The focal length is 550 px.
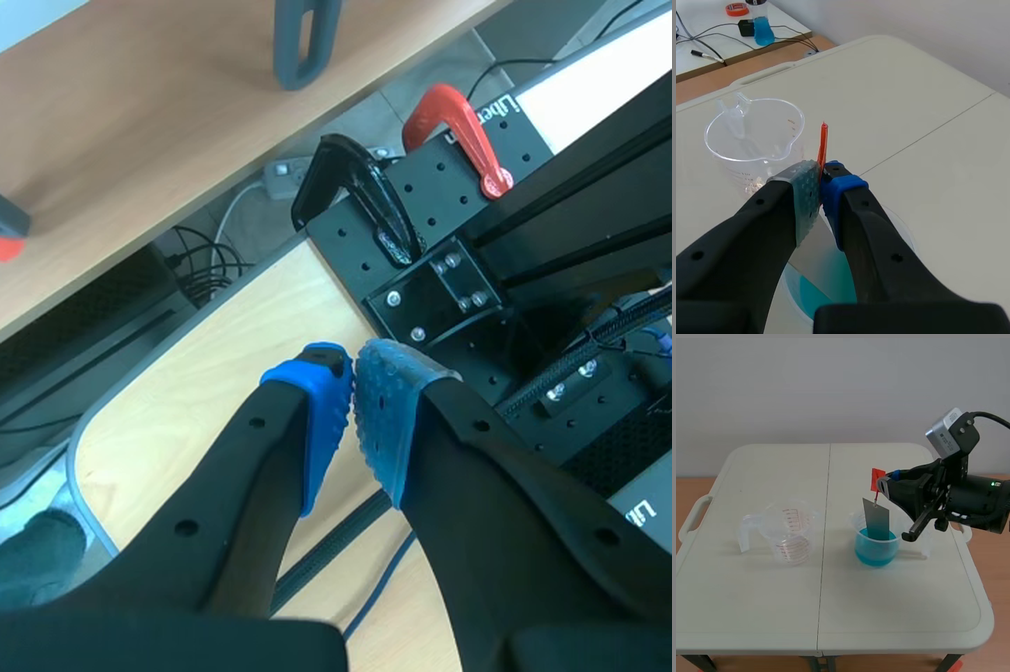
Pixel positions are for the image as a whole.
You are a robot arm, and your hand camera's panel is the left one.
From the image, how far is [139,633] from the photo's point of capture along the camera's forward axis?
0.147ft

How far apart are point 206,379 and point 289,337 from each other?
0.065m

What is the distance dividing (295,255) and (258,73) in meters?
0.144

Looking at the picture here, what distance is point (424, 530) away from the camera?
106mm

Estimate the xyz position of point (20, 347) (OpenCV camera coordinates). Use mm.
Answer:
(-307, 12, 515)

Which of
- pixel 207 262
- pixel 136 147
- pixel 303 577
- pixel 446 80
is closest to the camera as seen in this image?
pixel 303 577

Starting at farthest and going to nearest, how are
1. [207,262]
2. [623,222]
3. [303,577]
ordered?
[207,262]
[303,577]
[623,222]

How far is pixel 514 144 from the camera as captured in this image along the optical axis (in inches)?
16.57

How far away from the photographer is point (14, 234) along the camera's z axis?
0.362 metres

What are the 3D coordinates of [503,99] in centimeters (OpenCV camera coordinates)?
(12.6, -17.8, 42.4)

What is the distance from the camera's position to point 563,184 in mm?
244

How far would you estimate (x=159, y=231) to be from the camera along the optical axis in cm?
41.0

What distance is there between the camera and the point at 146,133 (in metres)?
0.398

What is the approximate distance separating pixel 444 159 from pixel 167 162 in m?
0.204

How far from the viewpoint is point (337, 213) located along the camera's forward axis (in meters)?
0.400

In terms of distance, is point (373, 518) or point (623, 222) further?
point (373, 518)

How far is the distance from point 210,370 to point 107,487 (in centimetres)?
10.8

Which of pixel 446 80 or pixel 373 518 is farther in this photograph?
pixel 446 80

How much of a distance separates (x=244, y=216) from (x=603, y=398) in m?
0.849

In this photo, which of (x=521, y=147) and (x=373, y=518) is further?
(x=521, y=147)

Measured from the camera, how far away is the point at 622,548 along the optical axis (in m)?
0.066

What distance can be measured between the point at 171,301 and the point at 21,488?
2.118ft

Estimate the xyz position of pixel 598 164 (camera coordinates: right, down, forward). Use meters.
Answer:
(0.102, -0.067, 0.221)
